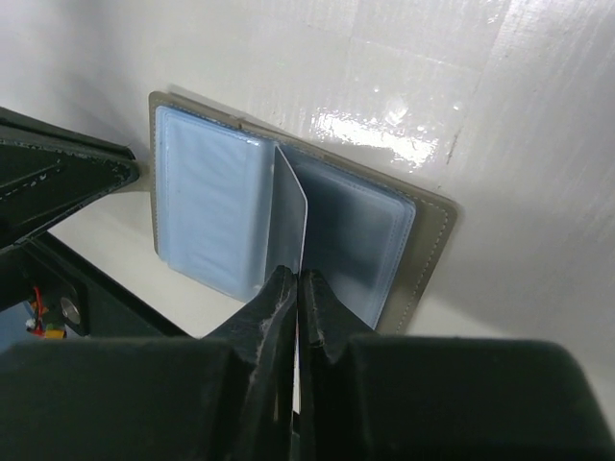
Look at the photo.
The spot at pixel (459, 256) and the spot at pixel (528, 131): which is further from the camera?
Answer:
The spot at pixel (459, 256)
distance from camera to the spot at pixel (412, 306)? Use meters.
Answer:
~0.161 meters
Depth ordering question: the spot at pixel (591, 113) in front of the spot at pixel (44, 333) relative to the camera?
Answer:
Yes
How far is the spot at pixel (213, 82) from where the picture was taken? Use meters.
Answer:
~0.179 meters
Is the spot at pixel (540, 337) at less than 0.09 meters from the camera?
Answer:
No
Could you tell me how far apart the spot at pixel (591, 113) and the spot at pixel (540, 337) really are? Use meters.
Answer:
~0.083 meters
